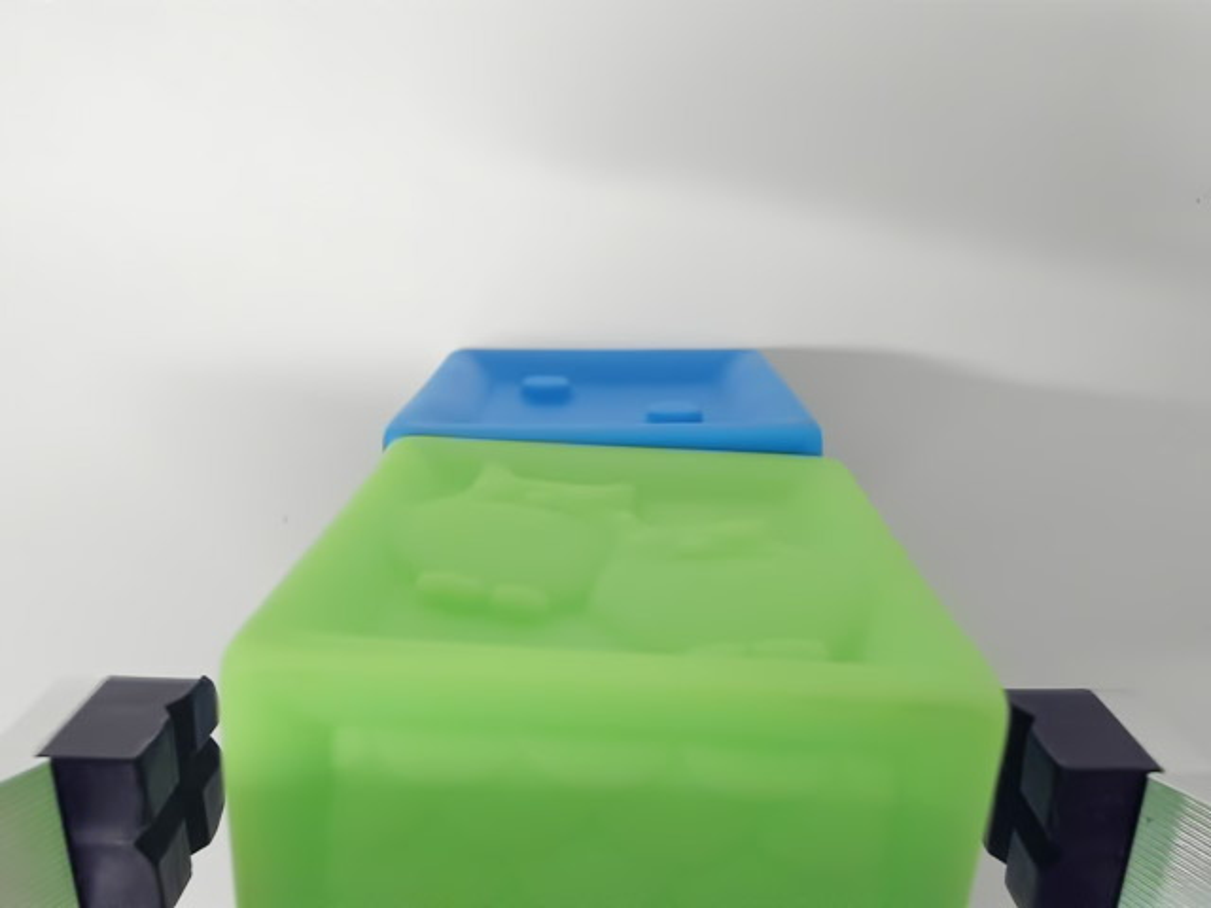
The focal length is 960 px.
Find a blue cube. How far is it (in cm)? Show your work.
Position in the image: (485, 405)
Edge pixels: (418, 393), (800, 403)
Size in the image = √((800 - 418)² + (403 - 393)²) = 382 px
True size ≈ 5.4 cm
Distance from the camera = focal length × true size / size in the image = 960 × 5.4 / 382 = 13.6 cm
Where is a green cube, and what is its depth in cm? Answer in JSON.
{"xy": [557, 676], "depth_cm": 6.8}
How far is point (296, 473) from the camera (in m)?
0.173
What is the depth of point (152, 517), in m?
0.176
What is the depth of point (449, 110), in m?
0.155
